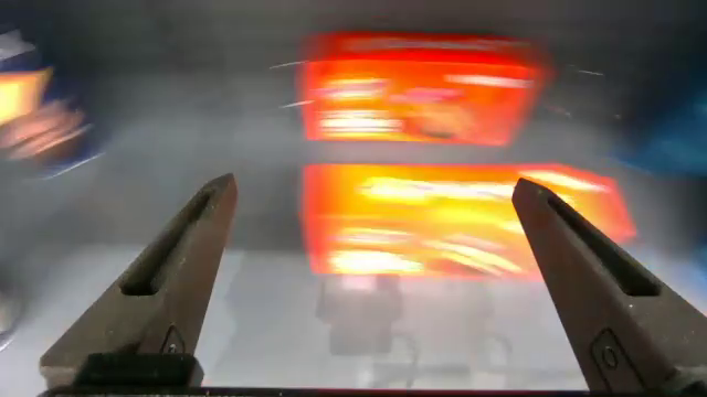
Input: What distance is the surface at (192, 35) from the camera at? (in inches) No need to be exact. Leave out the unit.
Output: 12
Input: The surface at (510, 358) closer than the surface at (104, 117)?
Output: yes
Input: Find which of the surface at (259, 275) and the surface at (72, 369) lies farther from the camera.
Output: surface at (259, 275)
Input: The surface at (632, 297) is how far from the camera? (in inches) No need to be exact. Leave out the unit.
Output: 3
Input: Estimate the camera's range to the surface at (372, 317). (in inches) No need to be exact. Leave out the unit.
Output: 12
